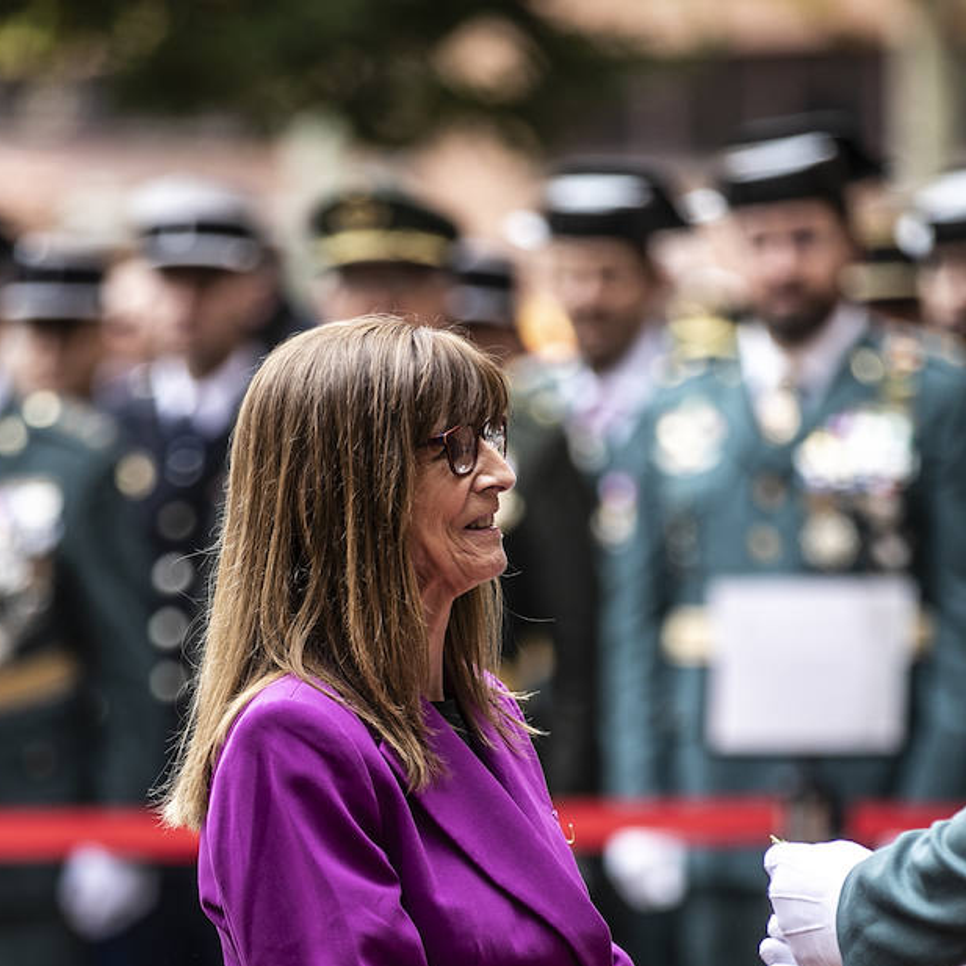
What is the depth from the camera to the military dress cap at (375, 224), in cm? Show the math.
Opposite edges: (309, 227), (457, 227)
Actual size across the line of sight ≈ 36.5 cm
Size in pixels = 457 - 309 = 148 px
Focal length ≈ 5830 px
Depth = focal length · actual size / size in pixels = 5830 · 36.5 / 148 = 1437.8 cm
